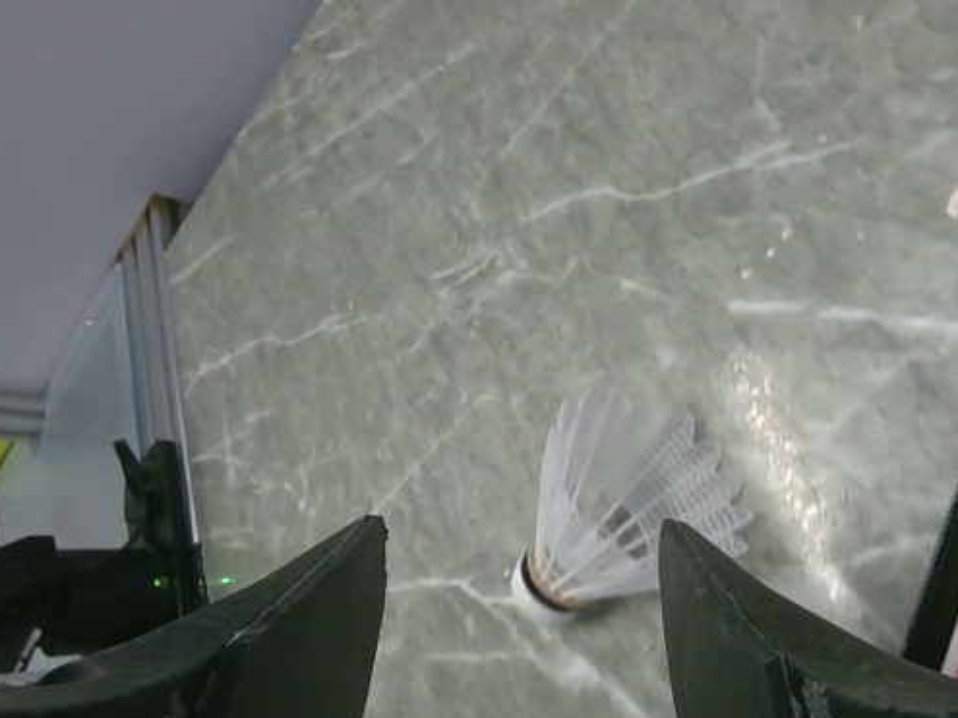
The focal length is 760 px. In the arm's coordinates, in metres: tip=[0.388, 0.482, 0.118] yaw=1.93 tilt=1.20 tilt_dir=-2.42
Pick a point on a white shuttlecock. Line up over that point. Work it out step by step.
White shuttlecock: at (620, 504)
Going straight down, the gripper lands at: (755, 554)
Error right in the picture ≈ -0.042 m
Error up in the picture ≈ 0.017 m
Picture right, in the arm's axes = (cos(yaw), sin(yaw)) = (cos(1.93), sin(1.93)) = (-0.352, 0.936)
Picture up, in the arm's axes = (-sin(yaw), cos(yaw)) = (-0.936, -0.352)
Move = error right × picture right + error up × picture up = -0.042 × (-0.352, 0.936) + 0.017 × (-0.936, -0.352) = (-0.001, -0.045) m
Target = tip + move = (0.388, 0.482) + (-0.001, -0.045) = (0.387, 0.437) m
Length of the move = √((-0.001)² + (-0.045)²) = 0.045 m
Lined up to begin with (within 0.02 m)? 0.045 ≥ 0.02, so no
